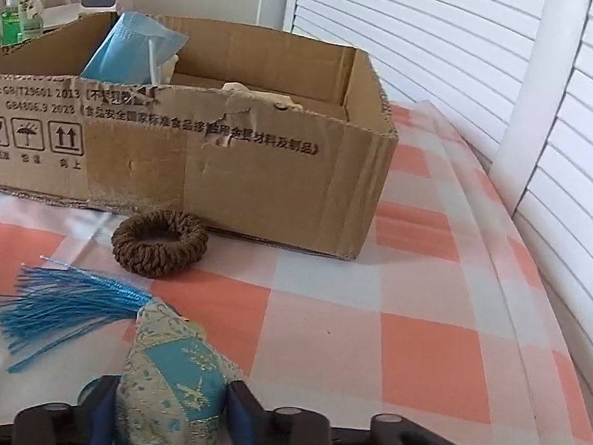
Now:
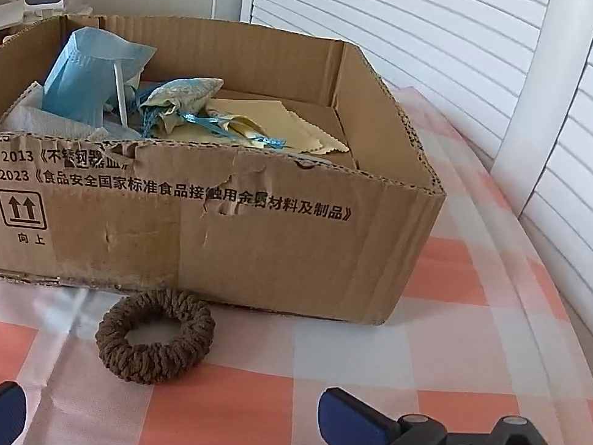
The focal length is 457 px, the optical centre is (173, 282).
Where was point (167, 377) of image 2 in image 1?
[164, 270]
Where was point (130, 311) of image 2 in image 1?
[141, 221]
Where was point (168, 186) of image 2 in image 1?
[178, 121]
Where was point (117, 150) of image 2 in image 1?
[142, 91]
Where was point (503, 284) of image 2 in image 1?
[479, 251]
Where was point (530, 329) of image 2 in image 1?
[501, 288]
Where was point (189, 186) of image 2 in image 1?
[193, 121]
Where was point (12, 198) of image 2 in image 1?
[59, 128]
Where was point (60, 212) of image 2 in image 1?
[95, 141]
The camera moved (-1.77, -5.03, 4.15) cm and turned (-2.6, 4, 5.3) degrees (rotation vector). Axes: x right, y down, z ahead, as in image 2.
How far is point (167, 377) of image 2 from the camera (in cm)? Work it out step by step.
Match in image 1: (164, 270)
Lens distortion: small
With the camera's turn undone = (164, 270) rotated by (2.6, -4, -5.3) degrees = (130, 252)
Disparity in y = 252 - 377 = -125 px
Pixels from centre = 252 - 282 = -30 px
Depth = (focal length * move down - pixels from centre * move ahead) / disparity = (457 * (-5.03) - (-30) * 4.15) / (-125) = (-2298.71 - (-124.5)) / (-125) = -2174.21 / (-125) = 17.4 cm
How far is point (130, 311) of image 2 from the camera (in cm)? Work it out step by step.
Match in image 1: (141, 221)
Lens distortion: small
With the camera's turn undone = (141, 221) rotated by (2.6, -4, -5.3) degrees = (102, 204)
Disparity in y = 204 - 311 = -107 px
Pixels from centre = 204 - 282 = -78 px
Depth = (focal length * move down - pixels from centre * move ahead) / disparity = (457 * (-5.03) - (-78) * 4.15) / (-107) = (-2298.71 - (-323.7)) / (-107) = -1975.01 / (-107) = 18.5 cm
